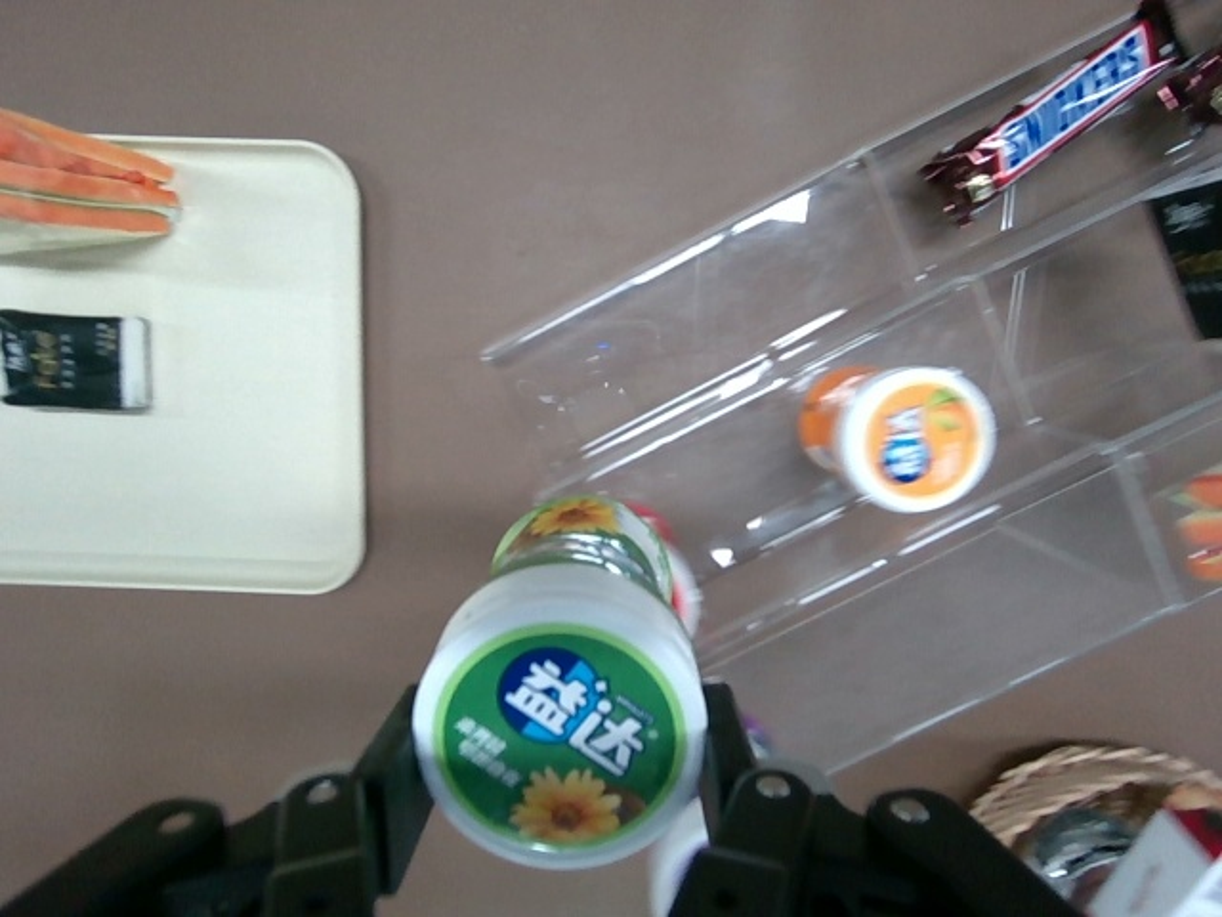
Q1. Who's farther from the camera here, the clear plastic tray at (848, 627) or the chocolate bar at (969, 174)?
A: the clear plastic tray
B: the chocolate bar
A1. A: the clear plastic tray

